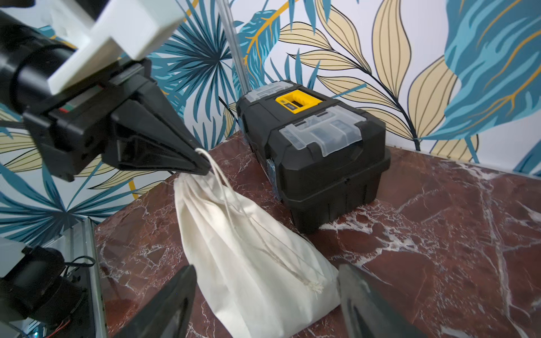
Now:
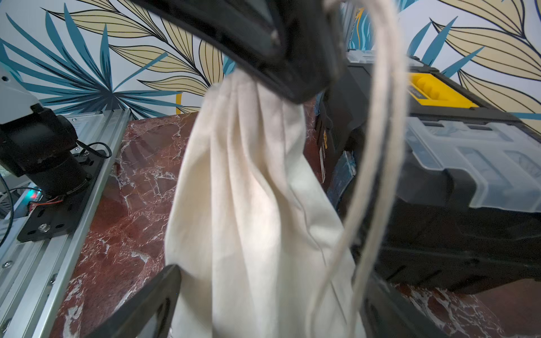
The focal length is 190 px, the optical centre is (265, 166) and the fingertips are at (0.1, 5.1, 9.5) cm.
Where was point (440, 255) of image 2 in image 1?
[332, 187]
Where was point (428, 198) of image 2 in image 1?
[306, 162]
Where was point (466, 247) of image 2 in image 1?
[342, 175]
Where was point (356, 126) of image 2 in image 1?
[265, 142]
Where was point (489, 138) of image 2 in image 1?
[325, 118]
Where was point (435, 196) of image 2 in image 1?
[308, 160]
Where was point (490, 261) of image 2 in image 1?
[353, 176]
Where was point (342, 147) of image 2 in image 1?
[265, 158]
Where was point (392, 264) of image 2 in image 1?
[324, 207]
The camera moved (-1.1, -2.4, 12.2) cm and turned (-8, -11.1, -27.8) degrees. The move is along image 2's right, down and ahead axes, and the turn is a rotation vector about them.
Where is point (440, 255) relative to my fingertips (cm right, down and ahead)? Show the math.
Same point in image 1: (332, 187)
Lens distortion: small
Corrected for the turn = (332, 187) rotated by (8, 11.1, 27.8) degrees = (361, 202)
Parallax in x = 361 − 440 = -79 px
Pixels from centre = 361 − 265 = 96 px
Depth = (focal length × move right − pixels from centre × move ahead) ÷ parallax = (190 × (-1.1) − 96 × 12.2) ÷ (-79) = (-209 − 1171.2) ÷ (-79) = -1380.2 ÷ (-79) = 17.5 cm
Right of the camera ≈ 16.1 cm
Down from the camera ≈ 7.7 cm
Offset = (right, down, depth) − fingertips = (16.1, 7.7, 17.5) − (0.1, 5.1, 9.5) = (16.0, 2.6, 8.0) cm
Would the fingertips close on that exact spot? no
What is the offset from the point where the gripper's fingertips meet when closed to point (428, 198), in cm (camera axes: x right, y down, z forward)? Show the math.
Same point in image 1: (306, 162)
Lens distortion: small
Corrected for the turn = (306, 162) rotated by (8, 11.1, 27.8) degrees = (349, 165)
Parallax in x = 349 − 428 = -79 px
Pixels from centre = 349 − 265 = 84 px
Depth = (focal length × move right − pixels from centre × move ahead) ÷ parallax = (190 × (-1.1) − 84 × 12.2) ÷ (-79) = (-209 − 1024.8) ÷ (-79) = -1233.8 ÷ (-79) = 15.6 cm
Right of the camera = (x − centre x) × depth ÷ focal length = (428 − 265) × 15.6 ÷ 190 = 13.4 cm
Down from the camera = (y − centre y) × depth ÷ focal length = (198 − 166) × 15.6 ÷ 190 = 2.6 cm
Offset = (right, down, depth) − fingertips = (13.4, 2.6, 15.6) − (0.1, 5.1, 9.5) = (13.3, -2.5, 6.1) cm
Would the fingertips close on that exact spot? no
